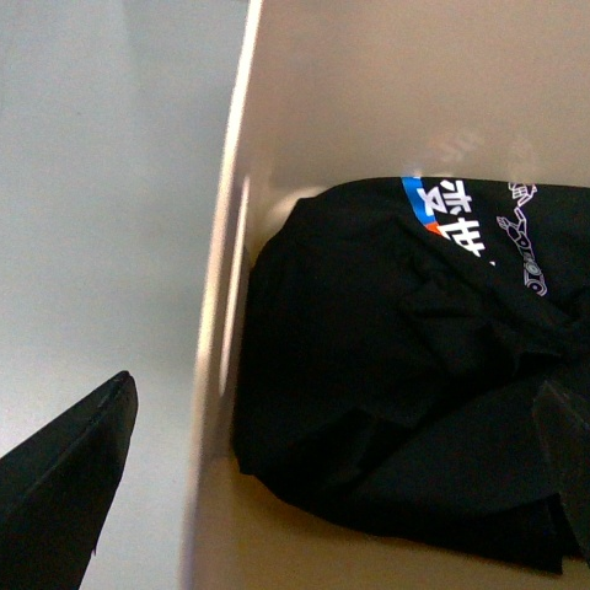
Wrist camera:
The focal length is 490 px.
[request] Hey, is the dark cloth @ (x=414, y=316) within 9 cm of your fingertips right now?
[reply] No.
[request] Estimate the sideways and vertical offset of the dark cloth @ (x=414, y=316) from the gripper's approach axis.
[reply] Right by 6.9 cm / down by 9.1 cm.
